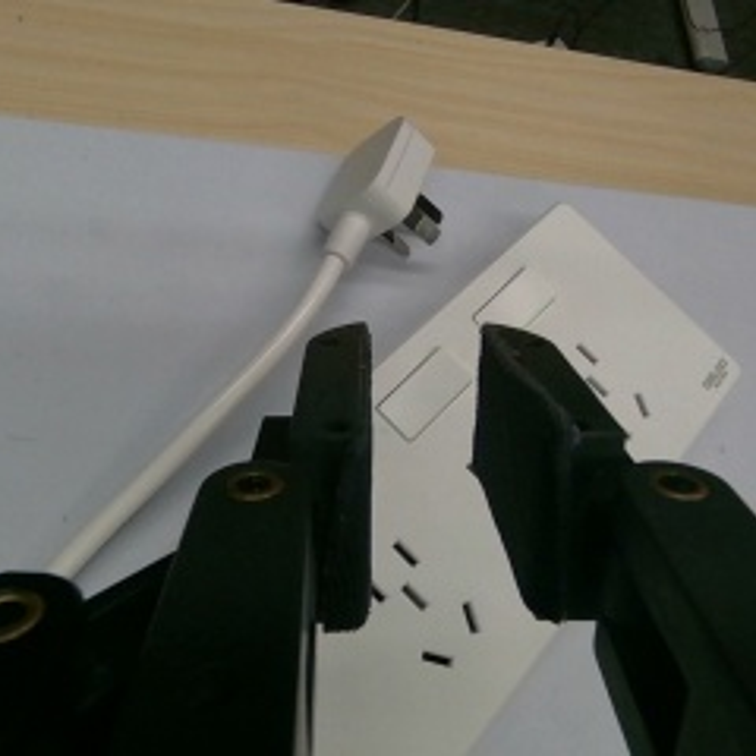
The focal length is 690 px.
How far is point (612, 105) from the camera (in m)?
0.328
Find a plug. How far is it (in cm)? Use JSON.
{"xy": [376, 203], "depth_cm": 21.0}
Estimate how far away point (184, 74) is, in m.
0.274
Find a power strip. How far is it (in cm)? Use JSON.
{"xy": [417, 675], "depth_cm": 16.8}
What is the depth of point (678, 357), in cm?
22.3
